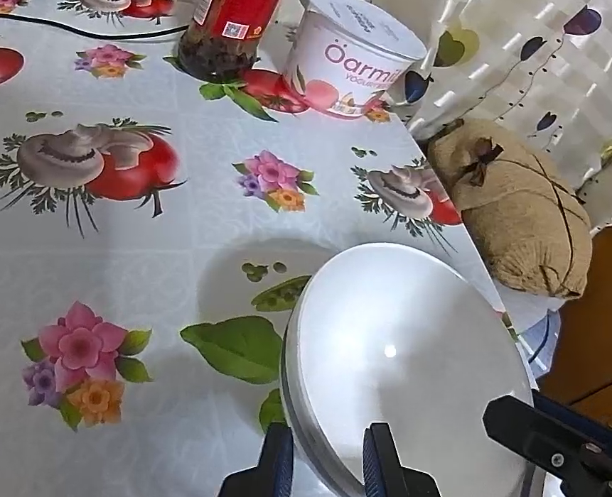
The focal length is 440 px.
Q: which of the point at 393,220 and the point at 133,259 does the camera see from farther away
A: point at 393,220
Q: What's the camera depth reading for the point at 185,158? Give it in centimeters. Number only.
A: 26.8
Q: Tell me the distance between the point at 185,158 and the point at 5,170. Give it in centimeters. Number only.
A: 11.3
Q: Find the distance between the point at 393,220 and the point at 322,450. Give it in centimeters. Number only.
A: 22.3
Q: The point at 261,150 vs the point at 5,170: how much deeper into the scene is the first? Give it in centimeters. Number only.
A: 9.8
